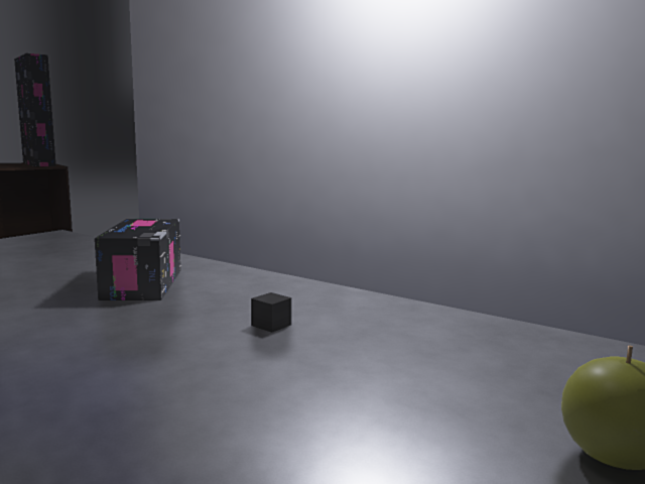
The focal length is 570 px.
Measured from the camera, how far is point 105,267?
0.611 m

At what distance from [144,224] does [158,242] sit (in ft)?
0.308

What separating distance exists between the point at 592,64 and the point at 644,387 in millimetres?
481

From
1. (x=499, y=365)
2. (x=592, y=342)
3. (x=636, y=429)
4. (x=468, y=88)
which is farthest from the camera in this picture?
(x=468, y=88)

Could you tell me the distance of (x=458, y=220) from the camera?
78.6 centimetres

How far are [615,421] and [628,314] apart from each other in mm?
434

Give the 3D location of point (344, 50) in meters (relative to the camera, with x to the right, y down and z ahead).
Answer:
(0.032, -0.286, 0.846)

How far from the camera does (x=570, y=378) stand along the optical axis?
34.0 centimetres

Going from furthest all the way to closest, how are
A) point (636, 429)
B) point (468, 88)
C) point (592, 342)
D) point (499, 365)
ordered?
point (468, 88) → point (592, 342) → point (499, 365) → point (636, 429)

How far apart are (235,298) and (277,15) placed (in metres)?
0.505

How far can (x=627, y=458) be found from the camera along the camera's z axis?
30.6 cm

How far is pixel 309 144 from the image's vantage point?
907 mm

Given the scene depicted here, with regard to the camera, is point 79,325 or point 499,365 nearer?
point 499,365

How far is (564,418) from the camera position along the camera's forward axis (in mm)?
336

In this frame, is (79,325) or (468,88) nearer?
(79,325)

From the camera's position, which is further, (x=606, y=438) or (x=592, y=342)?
(x=592, y=342)

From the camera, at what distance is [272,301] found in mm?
534

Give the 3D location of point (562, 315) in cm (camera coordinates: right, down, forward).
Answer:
(30.9, 9.4, 72.6)

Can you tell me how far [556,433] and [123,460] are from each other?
0.880 ft

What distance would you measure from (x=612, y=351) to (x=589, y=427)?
21.8cm

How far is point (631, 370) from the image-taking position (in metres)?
0.317

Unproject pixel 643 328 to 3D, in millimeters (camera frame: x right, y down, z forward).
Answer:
(384, 103, 676)

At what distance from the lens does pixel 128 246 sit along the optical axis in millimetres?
609
